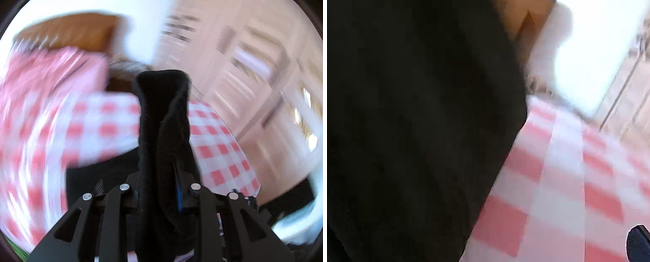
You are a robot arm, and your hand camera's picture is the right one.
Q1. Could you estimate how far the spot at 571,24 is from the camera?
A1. 164.0 cm

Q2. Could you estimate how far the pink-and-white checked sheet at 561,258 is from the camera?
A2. 18.0 cm

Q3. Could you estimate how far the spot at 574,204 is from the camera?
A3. 25.4 cm

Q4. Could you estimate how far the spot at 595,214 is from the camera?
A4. 25.1 cm

